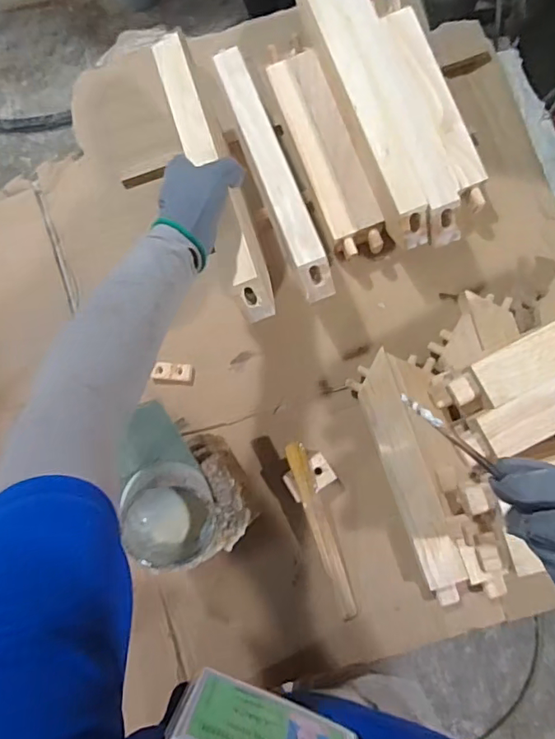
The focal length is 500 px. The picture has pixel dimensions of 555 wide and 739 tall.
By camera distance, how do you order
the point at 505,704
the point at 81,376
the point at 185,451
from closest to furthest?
the point at 81,376
the point at 185,451
the point at 505,704

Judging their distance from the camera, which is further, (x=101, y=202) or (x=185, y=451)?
(x=101, y=202)

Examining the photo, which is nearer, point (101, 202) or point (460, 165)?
point (460, 165)

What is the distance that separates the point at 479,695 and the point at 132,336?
1.34 meters

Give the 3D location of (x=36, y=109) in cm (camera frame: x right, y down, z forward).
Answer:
(-73.3, -78.9, 152.9)

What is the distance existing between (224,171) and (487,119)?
39.1 cm

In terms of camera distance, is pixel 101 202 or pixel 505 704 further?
pixel 505 704

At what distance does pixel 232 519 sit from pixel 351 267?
335 millimetres

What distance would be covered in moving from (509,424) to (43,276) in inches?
23.15

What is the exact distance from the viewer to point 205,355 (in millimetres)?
628

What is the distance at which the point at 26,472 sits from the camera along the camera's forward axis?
0.29 metres

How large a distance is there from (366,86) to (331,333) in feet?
0.88

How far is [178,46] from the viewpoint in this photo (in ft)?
1.70

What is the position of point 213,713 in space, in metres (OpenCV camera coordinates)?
(-0.034, 0.182, 0.257)

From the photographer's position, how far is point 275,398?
617 millimetres

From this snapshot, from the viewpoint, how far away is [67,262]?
26.32 inches

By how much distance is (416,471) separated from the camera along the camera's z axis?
56.0 centimetres

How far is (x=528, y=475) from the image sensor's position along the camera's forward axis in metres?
0.26

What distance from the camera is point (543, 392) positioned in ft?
1.48

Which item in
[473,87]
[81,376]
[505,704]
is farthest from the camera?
[505,704]

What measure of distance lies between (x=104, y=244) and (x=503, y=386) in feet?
1.67

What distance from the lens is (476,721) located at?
4.002 feet

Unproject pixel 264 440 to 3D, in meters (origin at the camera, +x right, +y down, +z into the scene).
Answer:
(-0.016, 0.088, 0.612)
